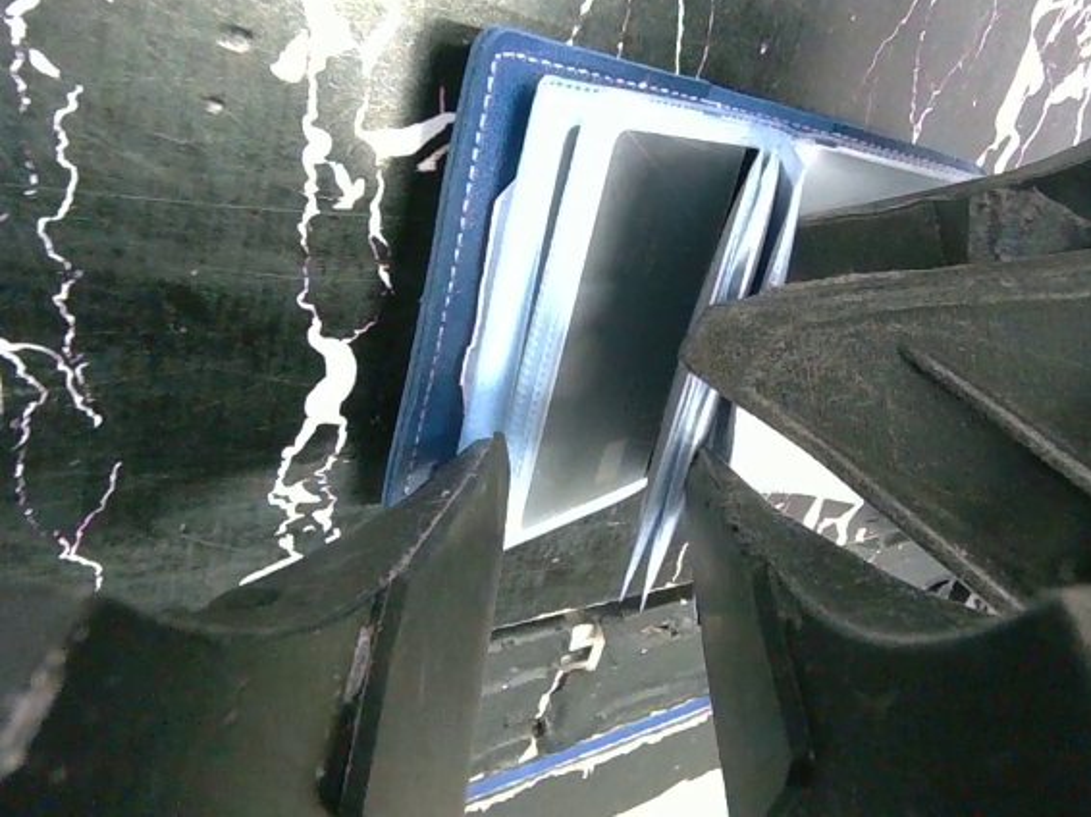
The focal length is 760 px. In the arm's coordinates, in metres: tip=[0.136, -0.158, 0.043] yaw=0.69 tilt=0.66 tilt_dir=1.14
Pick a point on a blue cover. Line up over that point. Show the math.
Blue cover: pixel (507, 64)
Spot straight below the gripper: (523, 386)
Offset right in the image ≈ 0.001 m
Offset up in the image ≈ 0.069 m
Image right, in the arm's axes = (cos(yaw), sin(yaw)) = (cos(0.69), sin(0.69)) = (0.771, 0.637)
Image up, in the arm's axes = (-sin(yaw), cos(yaw)) = (-0.637, 0.771)
Move = offset right * image right + offset up * image up = 0.001 * (0.771, 0.637) + 0.069 * (-0.637, 0.771) = (-0.043, 0.054) m
New position = tip + move = (0.136, -0.158) + (-0.043, 0.054) = (0.093, -0.104) m
Distance to move = sqrt((-0.043)^2 + 0.054^2) = 0.069 m
Lined up to begin with (within 0.02 m)? 0.069 >= 0.02, so no
